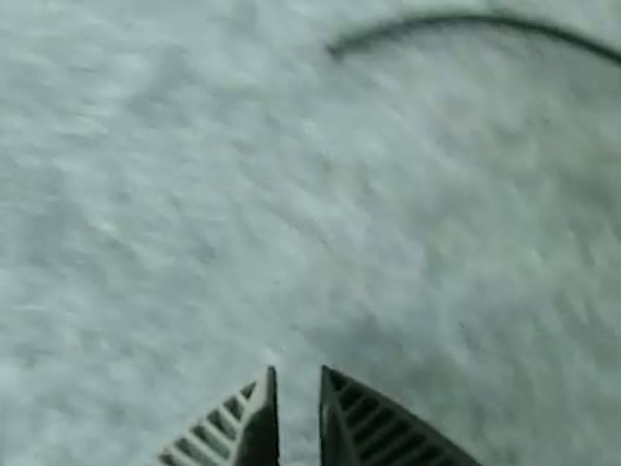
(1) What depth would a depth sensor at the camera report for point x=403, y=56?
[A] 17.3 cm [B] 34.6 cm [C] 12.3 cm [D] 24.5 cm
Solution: [A] 17.3 cm
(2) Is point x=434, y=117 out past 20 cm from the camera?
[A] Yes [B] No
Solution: [B] No
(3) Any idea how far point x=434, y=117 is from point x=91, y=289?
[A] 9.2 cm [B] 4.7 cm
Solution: [A] 9.2 cm
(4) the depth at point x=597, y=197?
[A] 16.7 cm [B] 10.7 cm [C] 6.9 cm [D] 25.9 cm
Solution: [A] 16.7 cm
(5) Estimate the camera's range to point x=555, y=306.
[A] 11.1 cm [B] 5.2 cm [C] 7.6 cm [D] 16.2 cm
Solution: [D] 16.2 cm
